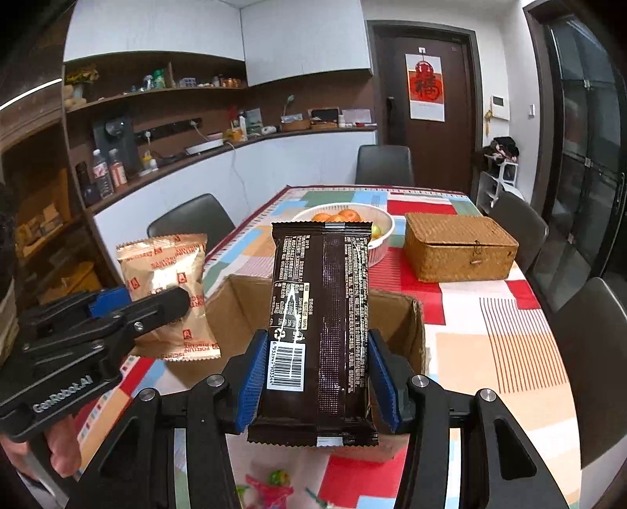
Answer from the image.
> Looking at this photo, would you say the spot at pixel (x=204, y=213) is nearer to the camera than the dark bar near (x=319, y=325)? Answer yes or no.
No.
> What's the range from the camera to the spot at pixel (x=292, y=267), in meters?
About 0.128 m.
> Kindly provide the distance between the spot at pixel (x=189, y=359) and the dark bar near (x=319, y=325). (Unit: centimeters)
About 9.3 cm.
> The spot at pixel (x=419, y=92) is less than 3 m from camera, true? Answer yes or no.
Yes.
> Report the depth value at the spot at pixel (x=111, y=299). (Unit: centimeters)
About 11.6 cm.
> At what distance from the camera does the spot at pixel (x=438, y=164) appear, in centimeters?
About 194.5 cm.
